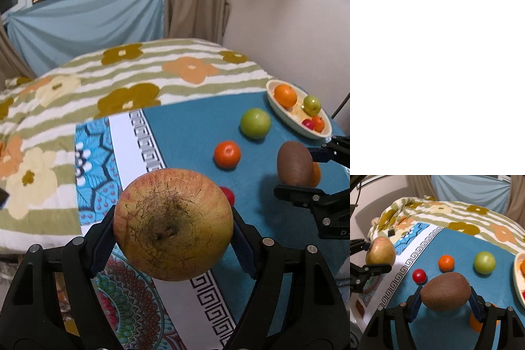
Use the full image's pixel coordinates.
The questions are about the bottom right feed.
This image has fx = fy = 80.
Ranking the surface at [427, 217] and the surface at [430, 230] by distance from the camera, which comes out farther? surface at [427, 217]
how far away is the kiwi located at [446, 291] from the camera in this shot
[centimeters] 8.6
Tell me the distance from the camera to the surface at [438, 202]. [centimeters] 91.5
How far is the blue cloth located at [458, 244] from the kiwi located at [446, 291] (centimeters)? 18.0
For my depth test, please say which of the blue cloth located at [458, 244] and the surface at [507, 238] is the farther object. surface at [507, 238]
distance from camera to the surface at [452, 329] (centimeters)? 11.8
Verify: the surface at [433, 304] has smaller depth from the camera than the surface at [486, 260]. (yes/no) Yes.
